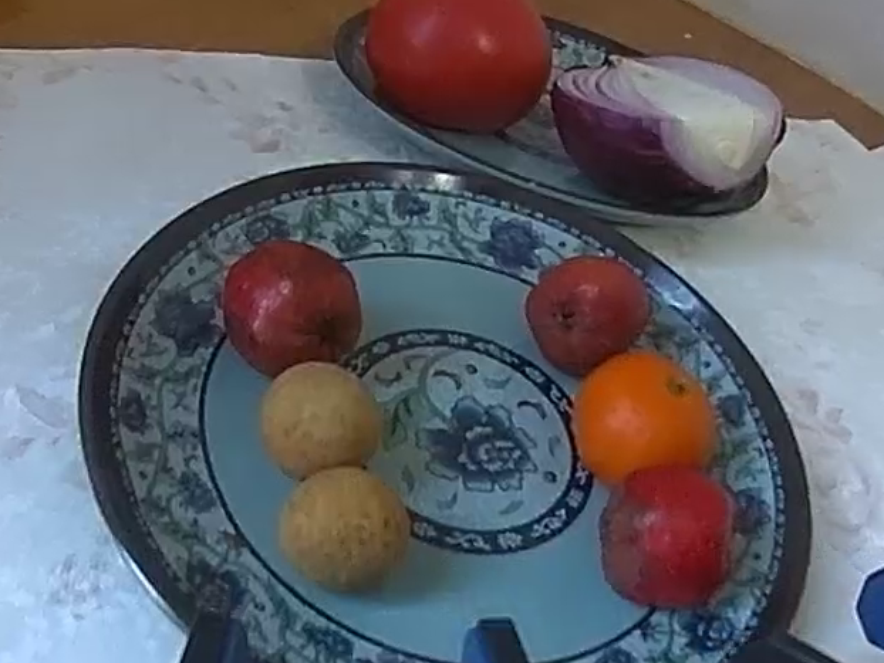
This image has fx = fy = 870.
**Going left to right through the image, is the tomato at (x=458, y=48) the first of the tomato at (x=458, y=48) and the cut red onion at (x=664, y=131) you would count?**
Yes.

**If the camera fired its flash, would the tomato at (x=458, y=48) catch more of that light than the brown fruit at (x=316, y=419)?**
No.

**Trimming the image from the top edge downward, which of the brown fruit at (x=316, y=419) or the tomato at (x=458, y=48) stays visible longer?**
The brown fruit.

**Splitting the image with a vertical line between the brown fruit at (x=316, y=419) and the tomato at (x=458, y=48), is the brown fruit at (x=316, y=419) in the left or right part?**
Left.

